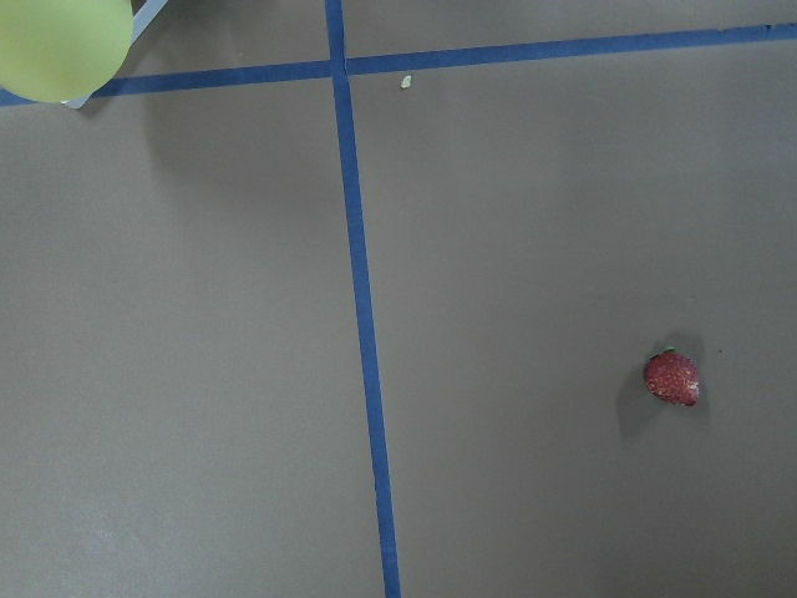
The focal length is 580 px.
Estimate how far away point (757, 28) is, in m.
0.354
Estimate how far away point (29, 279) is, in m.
0.345
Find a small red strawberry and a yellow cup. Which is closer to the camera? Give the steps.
Small red strawberry: at (670, 373), depth ≈ 34.1 cm
Yellow cup: at (62, 46), depth ≈ 23.7 cm
Depths: 23.7 < 34.1
Closer to the camera: yellow cup
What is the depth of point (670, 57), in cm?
35.3
